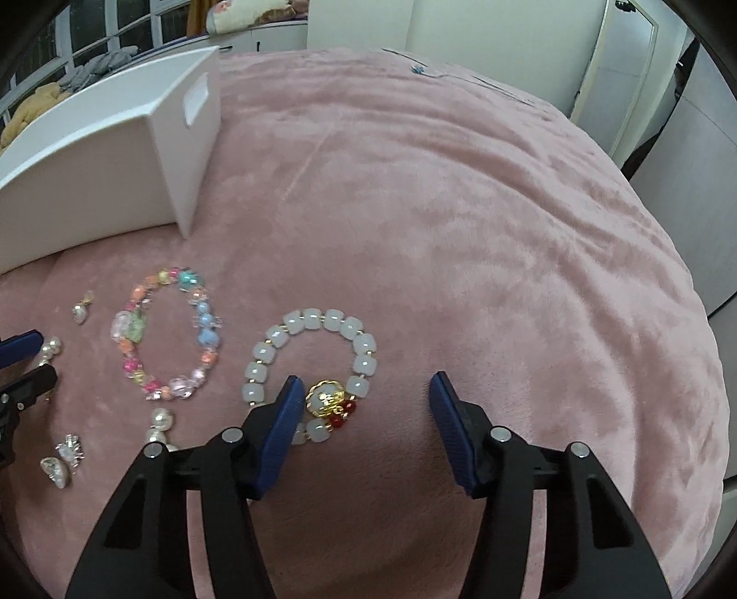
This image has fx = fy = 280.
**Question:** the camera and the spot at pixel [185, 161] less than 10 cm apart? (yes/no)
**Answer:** No.

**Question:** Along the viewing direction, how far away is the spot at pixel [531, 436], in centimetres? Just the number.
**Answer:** 10.8

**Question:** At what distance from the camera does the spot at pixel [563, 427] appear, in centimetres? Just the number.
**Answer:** 10.9

